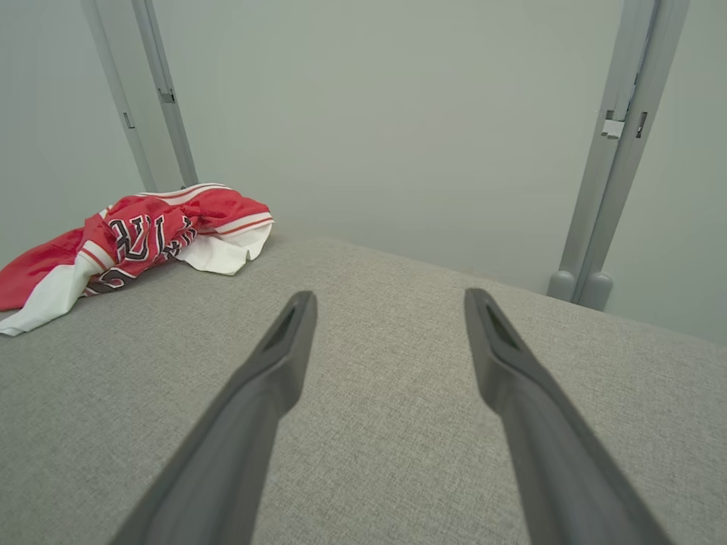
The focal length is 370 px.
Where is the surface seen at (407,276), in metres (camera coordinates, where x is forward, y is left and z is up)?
(0.400, -0.048, -0.005)

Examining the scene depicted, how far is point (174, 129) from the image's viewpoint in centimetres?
97.2

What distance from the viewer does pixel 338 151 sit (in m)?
0.750

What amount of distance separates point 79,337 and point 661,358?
493mm

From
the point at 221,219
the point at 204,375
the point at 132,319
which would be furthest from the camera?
the point at 221,219

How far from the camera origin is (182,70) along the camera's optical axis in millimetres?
870

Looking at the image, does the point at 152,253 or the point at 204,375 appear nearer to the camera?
the point at 204,375

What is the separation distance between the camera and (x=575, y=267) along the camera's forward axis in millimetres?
614

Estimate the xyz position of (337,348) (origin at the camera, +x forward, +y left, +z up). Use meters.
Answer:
(0.296, 0.020, -0.060)

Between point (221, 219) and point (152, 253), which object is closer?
point (152, 253)

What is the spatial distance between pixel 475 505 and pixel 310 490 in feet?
0.291

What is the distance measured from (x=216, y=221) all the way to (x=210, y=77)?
0.573m

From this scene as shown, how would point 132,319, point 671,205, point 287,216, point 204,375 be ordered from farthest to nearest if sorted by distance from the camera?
1. point 287,216
2. point 671,205
3. point 132,319
4. point 204,375

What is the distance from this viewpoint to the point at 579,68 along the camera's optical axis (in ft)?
1.592

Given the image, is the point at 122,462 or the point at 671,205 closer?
the point at 122,462

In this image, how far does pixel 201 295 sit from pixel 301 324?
1.036 feet

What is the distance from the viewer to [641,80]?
0.462 metres

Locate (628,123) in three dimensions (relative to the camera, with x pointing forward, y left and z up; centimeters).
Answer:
(48.9, -36.4, 20.5)

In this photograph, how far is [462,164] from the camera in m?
0.630

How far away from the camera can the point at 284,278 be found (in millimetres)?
391

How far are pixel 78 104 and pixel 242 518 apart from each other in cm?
101.1

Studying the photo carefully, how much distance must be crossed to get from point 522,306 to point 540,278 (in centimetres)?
34.1

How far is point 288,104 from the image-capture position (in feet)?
2.498
